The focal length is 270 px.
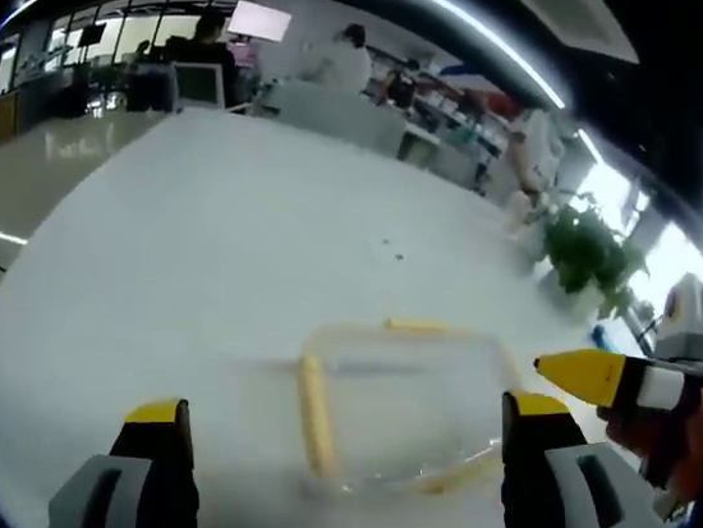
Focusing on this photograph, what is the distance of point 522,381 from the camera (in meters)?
0.29

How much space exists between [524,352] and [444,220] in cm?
36.1

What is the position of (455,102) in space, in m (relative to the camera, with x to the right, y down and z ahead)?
(1.969, -3.057, 4.202)

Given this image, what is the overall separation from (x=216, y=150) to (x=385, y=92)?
4070 millimetres

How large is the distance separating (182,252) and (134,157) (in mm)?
283

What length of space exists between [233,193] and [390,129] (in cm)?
72.8

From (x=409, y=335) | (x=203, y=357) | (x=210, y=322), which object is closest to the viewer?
(x=203, y=357)

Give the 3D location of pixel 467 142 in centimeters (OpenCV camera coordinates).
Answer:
(196.8, -208.0, 399.5)

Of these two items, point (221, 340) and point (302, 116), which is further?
point (302, 116)

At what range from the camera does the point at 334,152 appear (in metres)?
0.69

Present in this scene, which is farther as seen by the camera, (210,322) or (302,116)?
(302,116)

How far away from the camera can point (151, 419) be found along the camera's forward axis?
66 millimetres

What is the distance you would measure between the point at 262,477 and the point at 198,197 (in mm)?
331

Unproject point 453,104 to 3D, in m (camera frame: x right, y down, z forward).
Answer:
(1.919, -3.029, 4.223)

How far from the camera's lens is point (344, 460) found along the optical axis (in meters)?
0.15

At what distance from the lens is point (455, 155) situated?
2605 millimetres

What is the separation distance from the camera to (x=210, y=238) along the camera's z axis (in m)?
0.27

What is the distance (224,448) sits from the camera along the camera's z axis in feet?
0.43

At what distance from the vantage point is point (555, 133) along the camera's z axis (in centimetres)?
108.9

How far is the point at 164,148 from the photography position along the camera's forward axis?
0.39 meters

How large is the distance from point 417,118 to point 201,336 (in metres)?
5.30

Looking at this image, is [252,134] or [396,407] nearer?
[396,407]

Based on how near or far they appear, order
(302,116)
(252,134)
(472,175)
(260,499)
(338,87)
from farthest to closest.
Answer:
(472,175) > (338,87) > (302,116) > (252,134) > (260,499)
